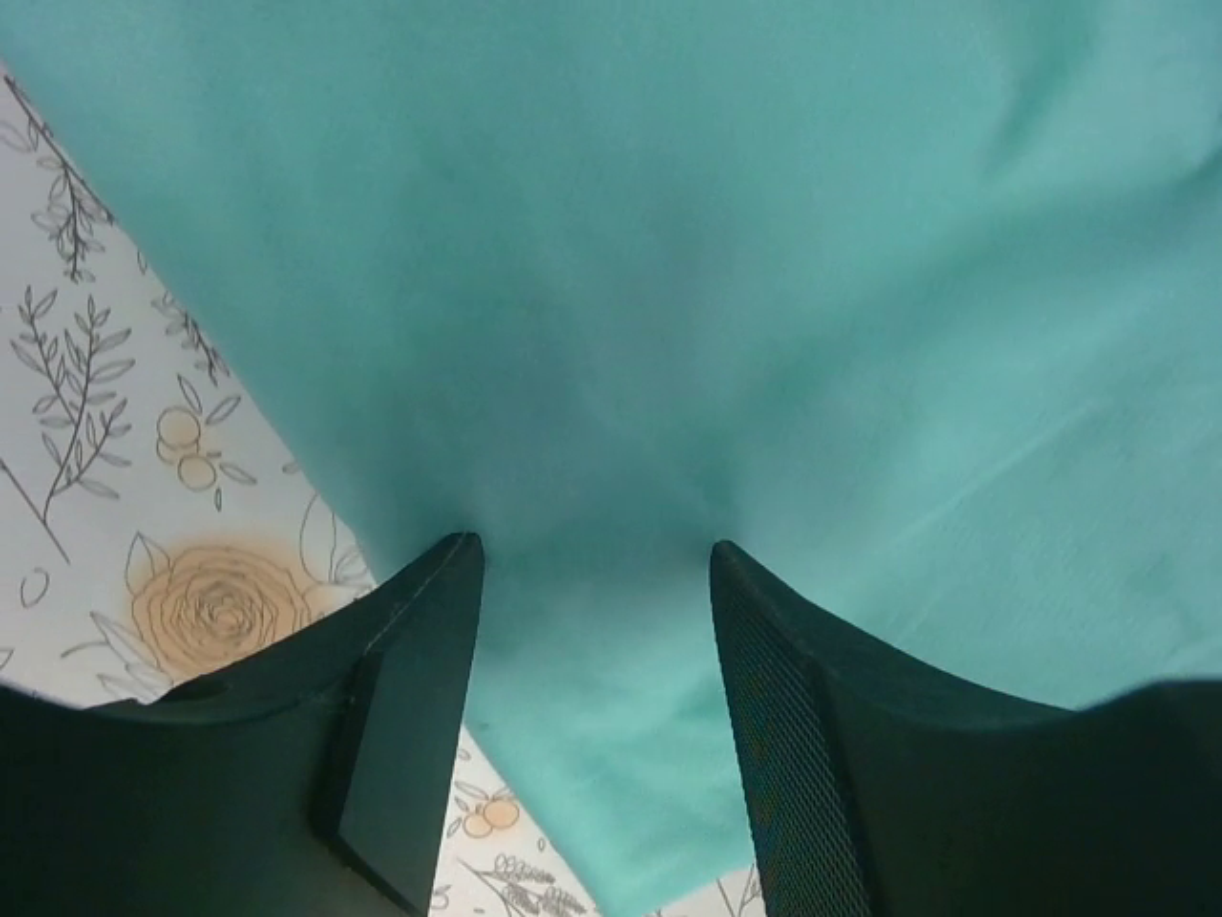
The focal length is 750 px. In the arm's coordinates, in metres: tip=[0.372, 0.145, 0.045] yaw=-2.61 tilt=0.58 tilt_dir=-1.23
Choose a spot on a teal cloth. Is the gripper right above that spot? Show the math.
Teal cloth: at (608, 285)
Where the gripper would land: (578, 518)
Error right in the image ~ 0.007 m
Error up in the image ~ 0.051 m
Image right, in the arm's axes = (cos(yaw), sin(yaw)) = (cos(-2.61), sin(-2.61)) = (-0.862, -0.507)
Image up, in the arm's axes = (-sin(yaw), cos(yaw)) = (0.507, -0.862)
Move = error right * image right + error up * image up = 0.007 * (-0.862, -0.507) + 0.051 * (0.507, -0.862) = (0.020, -0.048) m
Target = tip + move = (0.372, 0.145) + (0.020, -0.048) = (0.392, 0.097) m
Length of the move = sqrt(0.020**2 + (-0.048)**2) = 0.052 m
Lined up (within 0.02 m)? 0.052 >= 0.02, so no
